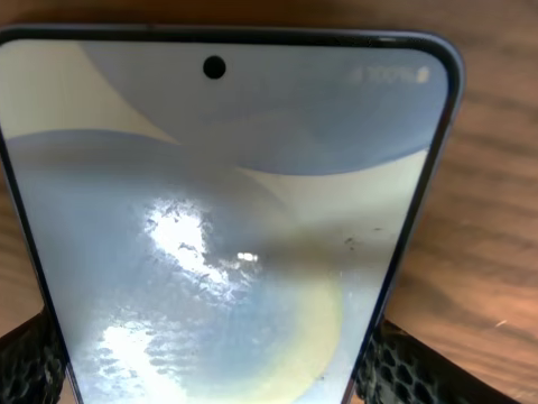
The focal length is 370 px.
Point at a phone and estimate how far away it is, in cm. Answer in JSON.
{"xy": [220, 152], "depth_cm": 6.2}
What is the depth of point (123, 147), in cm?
6.2
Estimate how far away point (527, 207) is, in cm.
7.5
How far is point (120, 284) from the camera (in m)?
0.077
